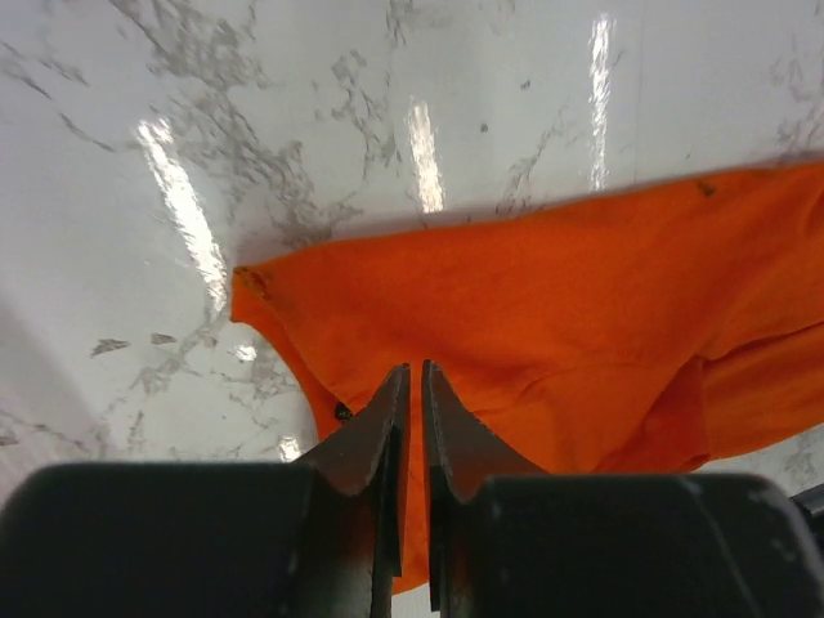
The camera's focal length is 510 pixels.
To reach the orange cloth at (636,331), the hand has to go right.
